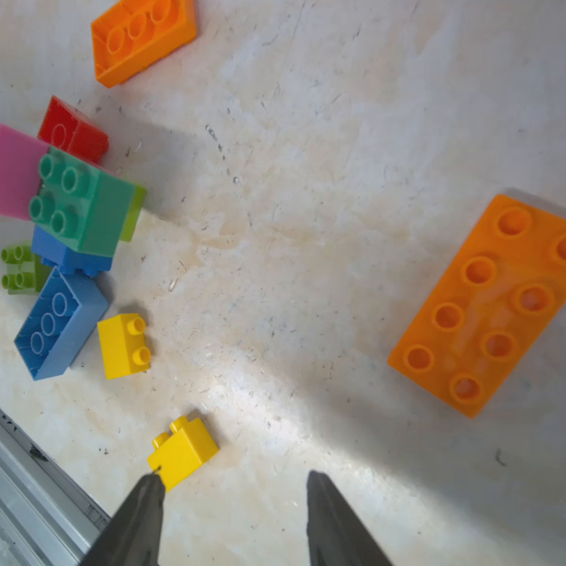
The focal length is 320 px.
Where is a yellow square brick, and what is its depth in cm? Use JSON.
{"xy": [121, 331], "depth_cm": 17.1}
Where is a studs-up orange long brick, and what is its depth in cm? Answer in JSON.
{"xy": [527, 256], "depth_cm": 9.6}
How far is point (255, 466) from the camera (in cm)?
15.1
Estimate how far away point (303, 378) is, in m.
0.140
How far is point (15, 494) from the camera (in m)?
0.246
